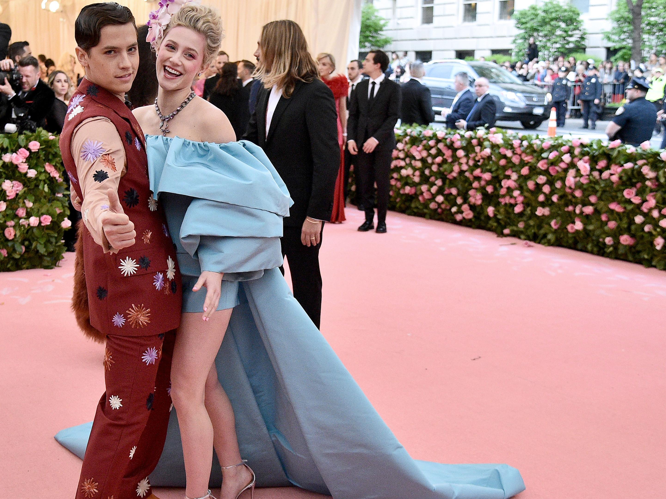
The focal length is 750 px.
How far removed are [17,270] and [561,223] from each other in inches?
185

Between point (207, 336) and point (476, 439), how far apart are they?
56.0 inches

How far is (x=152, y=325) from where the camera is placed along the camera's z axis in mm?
1941

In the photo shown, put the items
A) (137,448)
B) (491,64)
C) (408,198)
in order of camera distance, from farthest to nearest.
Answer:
(491,64)
(408,198)
(137,448)

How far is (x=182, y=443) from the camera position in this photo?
2.20 meters

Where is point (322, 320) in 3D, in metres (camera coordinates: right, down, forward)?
(-0.07, 0.44, 4.61)

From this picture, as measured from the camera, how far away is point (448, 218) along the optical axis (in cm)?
821

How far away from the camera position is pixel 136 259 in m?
1.89

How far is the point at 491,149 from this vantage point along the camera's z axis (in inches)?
298

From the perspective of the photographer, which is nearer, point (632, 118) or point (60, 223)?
point (60, 223)

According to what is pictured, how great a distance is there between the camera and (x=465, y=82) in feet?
35.4

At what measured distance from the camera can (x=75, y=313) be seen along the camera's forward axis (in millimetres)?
3101

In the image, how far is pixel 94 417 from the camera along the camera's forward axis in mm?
2950

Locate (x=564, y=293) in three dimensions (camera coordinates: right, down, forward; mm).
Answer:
(1638, 315, 5409)

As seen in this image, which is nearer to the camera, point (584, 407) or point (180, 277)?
point (180, 277)

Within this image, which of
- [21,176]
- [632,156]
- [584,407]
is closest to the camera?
[584,407]

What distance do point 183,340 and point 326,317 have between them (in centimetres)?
264

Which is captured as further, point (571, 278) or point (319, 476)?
point (571, 278)

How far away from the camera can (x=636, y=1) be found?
2339 centimetres

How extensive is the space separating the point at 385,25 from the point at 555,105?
16.7 m

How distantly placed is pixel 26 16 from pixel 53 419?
1228 centimetres

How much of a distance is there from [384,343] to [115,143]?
2672 millimetres

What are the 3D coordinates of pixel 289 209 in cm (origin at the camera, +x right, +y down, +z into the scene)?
(-15, -13, 252)
